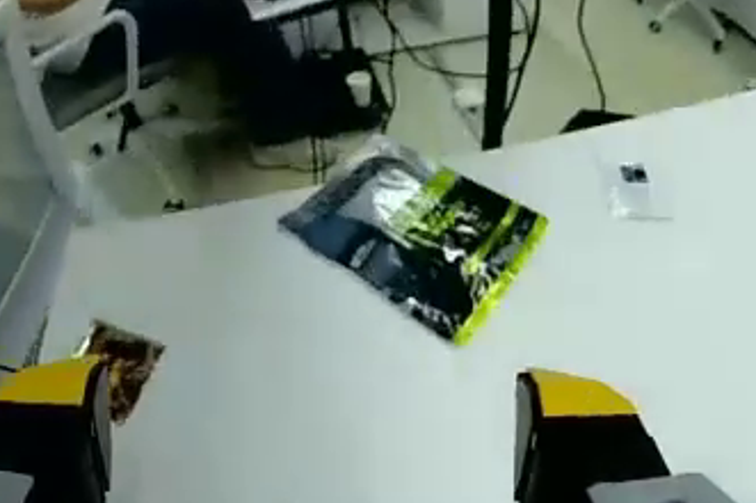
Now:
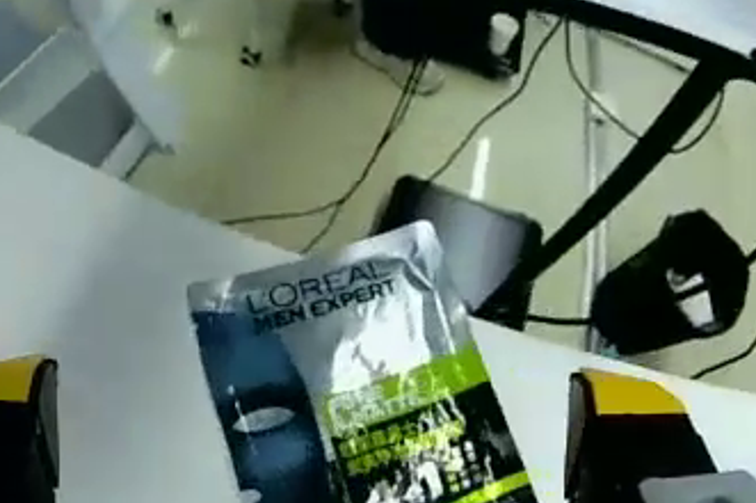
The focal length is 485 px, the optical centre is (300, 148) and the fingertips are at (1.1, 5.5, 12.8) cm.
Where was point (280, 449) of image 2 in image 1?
[383, 257]
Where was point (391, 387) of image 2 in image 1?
[413, 204]
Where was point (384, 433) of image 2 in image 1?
[428, 221]
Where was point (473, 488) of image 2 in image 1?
[495, 223]
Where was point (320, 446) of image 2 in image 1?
[400, 245]
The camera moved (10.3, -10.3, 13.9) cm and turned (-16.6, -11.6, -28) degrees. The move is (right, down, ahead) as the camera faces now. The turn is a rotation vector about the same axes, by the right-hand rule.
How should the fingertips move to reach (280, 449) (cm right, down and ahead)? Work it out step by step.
Same point in image 1: (383, 257)
Lens distortion: too large to triangulate
Depth ≈ 16.8 cm
Right of the camera ≈ -0.8 cm
Down from the camera ≈ 12.1 cm
From the fingertips = (right, down, depth) − fingertips = (-0.8, 12.1, 16.8) − (1.1, 5.5, 12.8) = (-1.9, 6.6, 4.0) cm
Between the fingers? no
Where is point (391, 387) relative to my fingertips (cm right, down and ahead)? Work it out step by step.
Same point in image 1: (413, 204)
Lens distortion: too large to triangulate
Depth ≈ 18.1 cm
Right of the camera ≈ 3.8 cm
Down from the camera ≈ 9.9 cm
From the fingertips = (right, down, depth) − fingertips = (3.8, 9.9, 18.1) − (1.1, 5.5, 12.8) = (2.7, 4.4, 5.3) cm
Between the fingers? no
